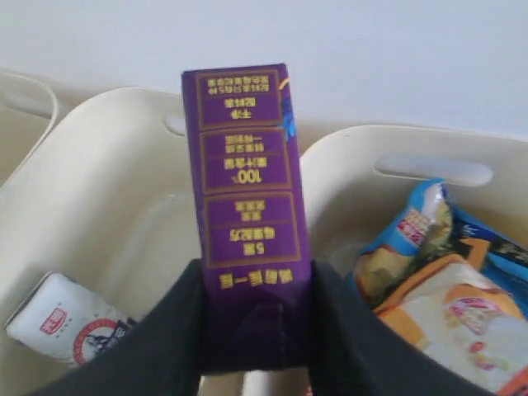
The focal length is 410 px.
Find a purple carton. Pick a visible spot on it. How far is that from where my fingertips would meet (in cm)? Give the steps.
Where the fingertips would meet: at (260, 288), depth ≈ 12.0 cm
Purple carton: at (239, 113), depth ≈ 10.5 cm
Forward = object depth − fingertip depth = 10.5 − 12.0 = -1.5 cm
Right of the fingertips ≈ -0.5 cm
Down from the fingertips ≈ -4.9 cm
Total distance = √(forward² + right² + down²) = √((-1.5)² + (-0.5)² + (-4.9)²) = 5.1 cm
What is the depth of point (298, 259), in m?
0.098
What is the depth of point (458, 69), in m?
0.224
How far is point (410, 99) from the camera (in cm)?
25.2
